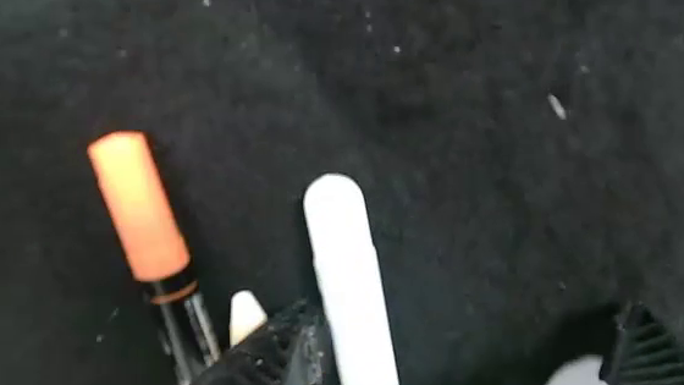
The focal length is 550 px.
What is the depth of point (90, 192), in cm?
11.1
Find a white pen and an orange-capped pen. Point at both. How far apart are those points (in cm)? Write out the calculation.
White pen: at (354, 358), depth ≈ 11.4 cm
Orange-capped pen: at (142, 204), depth ≈ 10.4 cm
Gap across the image ≈ 5.0 cm
Depth gap = 11.4 − 10.4 = 1.0 cm
Total distance = √(gap across the image² + depth gap²) = √(5.0² + 1.0²) = 5.1 cm
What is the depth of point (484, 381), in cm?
12.8
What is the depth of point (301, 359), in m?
0.109
